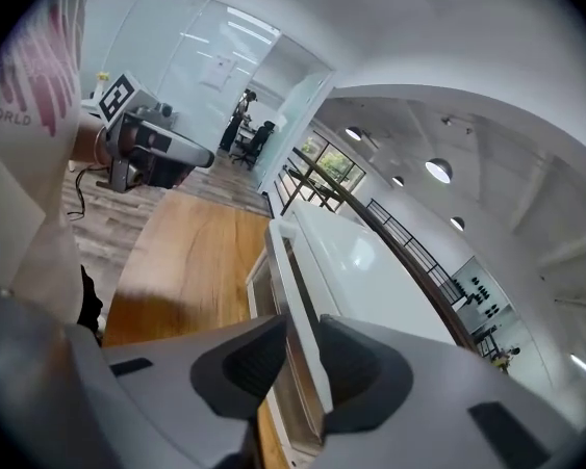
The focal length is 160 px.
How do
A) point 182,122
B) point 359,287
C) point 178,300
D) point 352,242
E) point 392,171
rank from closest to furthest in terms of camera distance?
point 359,287 → point 352,242 → point 178,300 → point 182,122 → point 392,171

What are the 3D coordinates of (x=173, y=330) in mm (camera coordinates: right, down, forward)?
(-228, 177, 228)

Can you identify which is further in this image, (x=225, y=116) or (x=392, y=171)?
(x=392, y=171)

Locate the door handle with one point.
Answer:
(293,286)

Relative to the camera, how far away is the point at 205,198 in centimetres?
185.3

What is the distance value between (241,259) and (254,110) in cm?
423.4

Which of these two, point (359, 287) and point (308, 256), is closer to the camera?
point (359, 287)

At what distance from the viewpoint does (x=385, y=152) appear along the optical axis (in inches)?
168.35

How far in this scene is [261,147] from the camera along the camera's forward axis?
3279 mm

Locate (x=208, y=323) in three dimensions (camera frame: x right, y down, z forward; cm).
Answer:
(-17.5, 18.2, 27.6)

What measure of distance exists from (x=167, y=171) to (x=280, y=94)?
14.470 feet

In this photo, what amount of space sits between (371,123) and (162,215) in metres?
5.400

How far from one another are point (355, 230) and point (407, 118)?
175.90 inches

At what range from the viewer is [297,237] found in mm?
224

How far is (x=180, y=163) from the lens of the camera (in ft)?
0.609

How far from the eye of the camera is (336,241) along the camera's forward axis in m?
0.213

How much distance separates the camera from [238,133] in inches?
126.28

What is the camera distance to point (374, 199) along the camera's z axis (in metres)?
5.825
